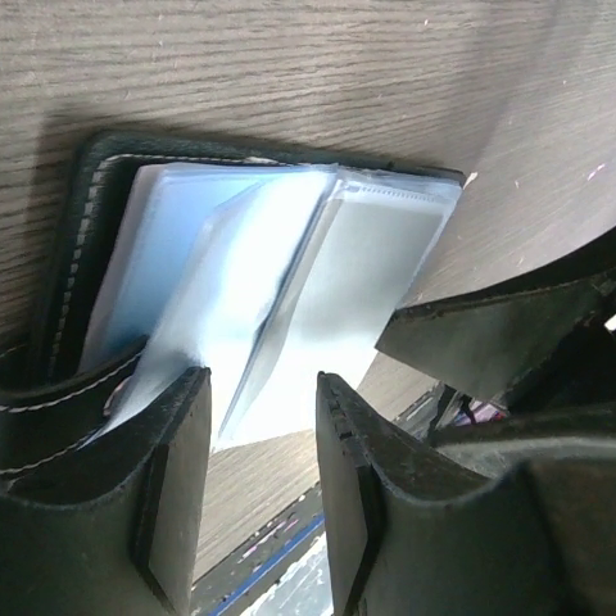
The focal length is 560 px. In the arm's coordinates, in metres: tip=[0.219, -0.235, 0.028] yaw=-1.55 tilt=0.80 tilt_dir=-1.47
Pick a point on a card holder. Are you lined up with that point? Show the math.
Card holder: at (36, 413)
Where the gripper would land, going straight down: (236, 359)
Gap right in the image ≈ -0.052 m
Gap up in the image ≈ 0.032 m (as if seen from straight overhead; perspective puts the point's pixel below the landing spot)
Image right, in the arm's axes = (cos(yaw), sin(yaw)) = (cos(-1.55), sin(-1.55)) = (0.021, -1.000)
Image up, in the arm's axes = (-sin(yaw), cos(yaw)) = (1.000, 0.021)
Move = gap right · image right + gap up · image up = -0.052 · (0.021, -1.000) + 0.032 · (1.000, 0.021) = (0.031, 0.053) m
New position = tip + move = (0.219, -0.235) + (0.031, 0.053) = (0.250, -0.182) m
Length of the move = √(0.031² + 0.053²) = 0.061 m
Lined up (within 0.02 m)? 0.061 ≥ 0.02, so no
